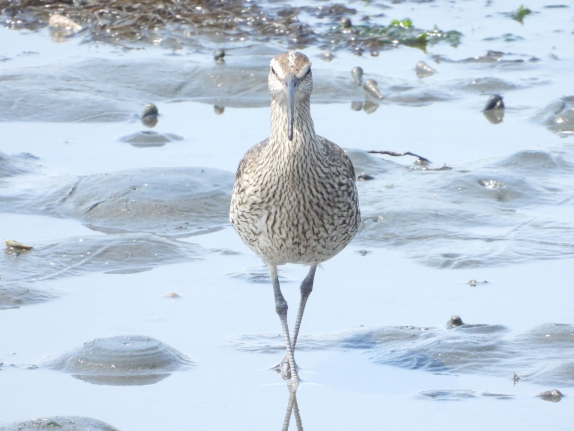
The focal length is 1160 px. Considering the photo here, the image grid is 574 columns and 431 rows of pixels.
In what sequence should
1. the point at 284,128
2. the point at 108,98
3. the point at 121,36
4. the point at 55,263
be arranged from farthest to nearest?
the point at 121,36 > the point at 108,98 > the point at 55,263 > the point at 284,128

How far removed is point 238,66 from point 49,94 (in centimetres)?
203

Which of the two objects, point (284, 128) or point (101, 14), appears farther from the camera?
point (101, 14)

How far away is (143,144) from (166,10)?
4.09 m

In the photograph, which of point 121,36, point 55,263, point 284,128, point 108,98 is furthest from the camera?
point 121,36

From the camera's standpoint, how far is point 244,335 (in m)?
7.22

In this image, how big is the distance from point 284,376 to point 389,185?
309 cm

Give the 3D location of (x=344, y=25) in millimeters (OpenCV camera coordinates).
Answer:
(684, -2255, 13816)

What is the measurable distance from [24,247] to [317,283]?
6.78 ft

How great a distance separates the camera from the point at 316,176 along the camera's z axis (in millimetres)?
6667

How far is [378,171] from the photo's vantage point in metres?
9.77

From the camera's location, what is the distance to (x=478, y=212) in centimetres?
900

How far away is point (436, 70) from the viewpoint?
12.5 meters

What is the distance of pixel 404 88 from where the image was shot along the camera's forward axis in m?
11.8

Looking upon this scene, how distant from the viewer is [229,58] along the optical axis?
12.4 m

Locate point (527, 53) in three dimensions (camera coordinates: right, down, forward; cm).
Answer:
(272, -183, 1315)

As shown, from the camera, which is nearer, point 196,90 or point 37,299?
point 37,299

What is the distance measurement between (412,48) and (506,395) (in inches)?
306

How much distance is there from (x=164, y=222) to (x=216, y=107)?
2947mm

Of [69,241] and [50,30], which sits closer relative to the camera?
[69,241]

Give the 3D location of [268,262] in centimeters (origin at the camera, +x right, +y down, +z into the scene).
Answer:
(-11, 28, 708)

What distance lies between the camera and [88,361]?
654 centimetres

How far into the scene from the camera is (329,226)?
6743 millimetres
